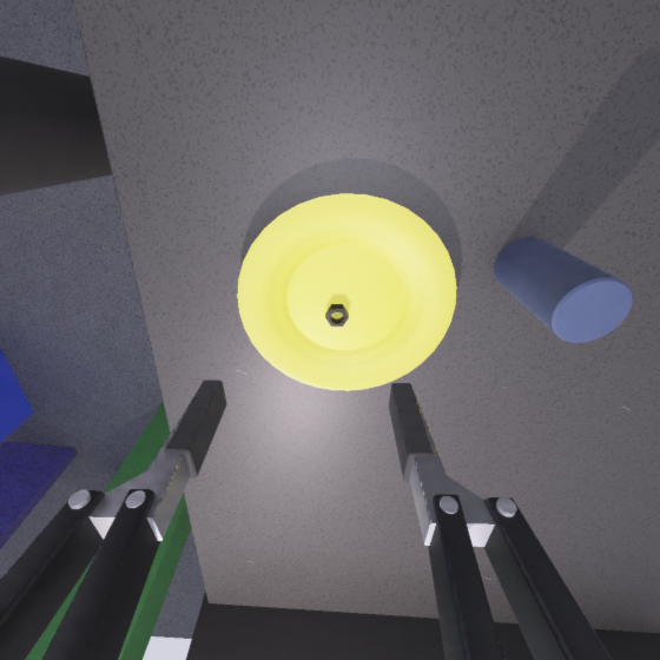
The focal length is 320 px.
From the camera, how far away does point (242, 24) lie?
0.564ft

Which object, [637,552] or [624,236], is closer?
[624,236]

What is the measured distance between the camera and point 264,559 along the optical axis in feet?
1.588

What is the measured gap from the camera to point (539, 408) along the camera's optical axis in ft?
1.027

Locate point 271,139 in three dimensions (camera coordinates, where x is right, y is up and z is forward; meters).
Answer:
(-0.036, 0.118, 0.200)

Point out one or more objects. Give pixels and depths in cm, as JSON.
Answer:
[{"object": "plate", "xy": [355, 274], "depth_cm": 24.0}, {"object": "nut", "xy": [336, 321], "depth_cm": 25.7}, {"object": "cylinder", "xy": [562, 289], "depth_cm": 17.0}]

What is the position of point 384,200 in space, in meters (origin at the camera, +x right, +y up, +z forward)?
(0.034, 0.081, 0.202)

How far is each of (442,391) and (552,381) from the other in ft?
0.322

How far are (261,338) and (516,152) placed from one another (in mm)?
217

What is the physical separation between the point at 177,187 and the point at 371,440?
0.287 m

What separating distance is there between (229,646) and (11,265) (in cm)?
147.2

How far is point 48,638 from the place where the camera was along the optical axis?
85.4cm

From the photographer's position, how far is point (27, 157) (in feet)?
0.743

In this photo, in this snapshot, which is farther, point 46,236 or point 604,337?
point 46,236

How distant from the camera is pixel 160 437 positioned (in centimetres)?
141.4

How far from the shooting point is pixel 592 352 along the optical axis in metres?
0.278

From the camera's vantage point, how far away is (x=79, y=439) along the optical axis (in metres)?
1.739

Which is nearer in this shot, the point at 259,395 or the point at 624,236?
the point at 624,236
